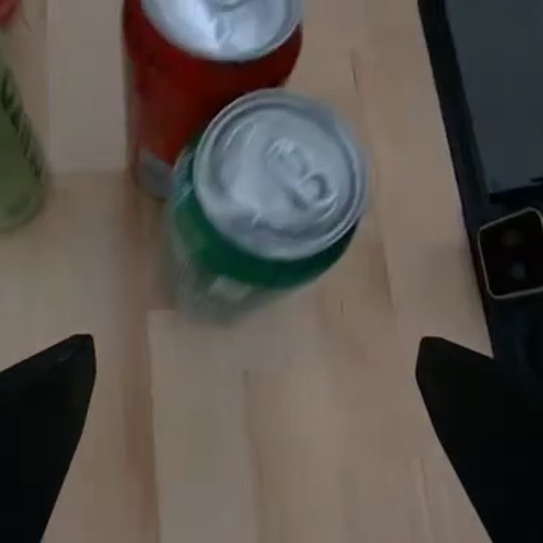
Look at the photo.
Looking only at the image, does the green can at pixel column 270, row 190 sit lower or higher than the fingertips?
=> higher
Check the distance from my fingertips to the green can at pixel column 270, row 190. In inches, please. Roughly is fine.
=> 2 inches
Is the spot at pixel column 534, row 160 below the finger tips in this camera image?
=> no
